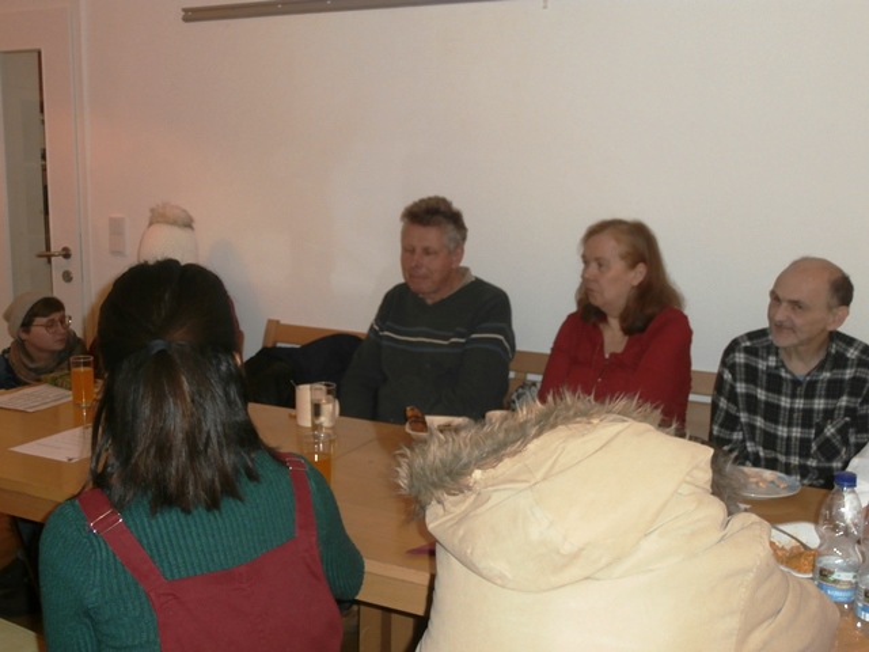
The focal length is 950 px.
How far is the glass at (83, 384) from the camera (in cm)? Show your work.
Endpoints: (80, 355), (84, 407)
True size ~ 14.3 cm
Size in the image = sqrt((84 - 80)**2 + (407 - 355)**2) = 52 px
Distance from the camera = focal length * true size / size in the image = 950 * 14.3 / 52 = 261.2 cm
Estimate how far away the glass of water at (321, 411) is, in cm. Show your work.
Endpoints: (323, 382), (323, 433)
True size ~ 12.9 cm
Size in the image = 433 - 382 = 51 px
Distance from the camera = focal length * true size / size in the image = 950 * 12.9 / 51 = 240.3 cm
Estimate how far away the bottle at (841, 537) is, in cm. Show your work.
Endpoints: (845, 471), (836, 603)
True size ~ 20.4 cm
Size in the image = sqrt((845 - 836)**2 + (603 - 471)**2) = 132 px
Distance from the camera = focal length * true size / size in the image = 950 * 20.4 / 132 = 146.8 cm
